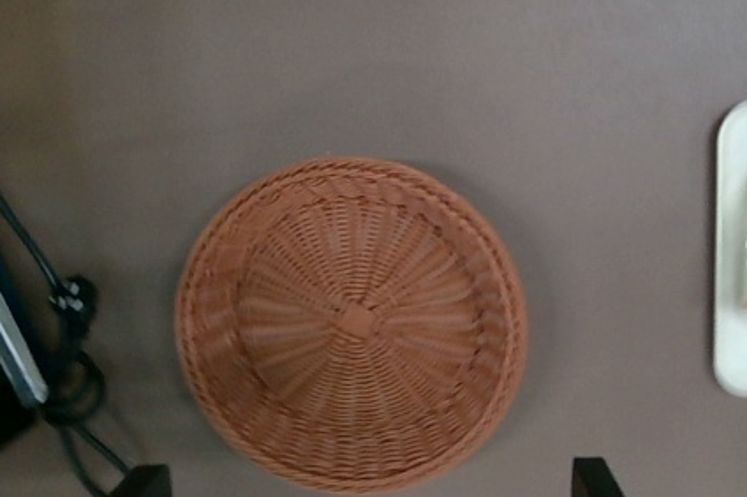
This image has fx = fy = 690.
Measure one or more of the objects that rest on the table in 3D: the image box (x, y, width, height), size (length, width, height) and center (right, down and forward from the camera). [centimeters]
- round wicker basket: [176, 159, 351, 334]; [28.5, 28.4, 5.9]; [-1.4, 6.7, 60.5] cm

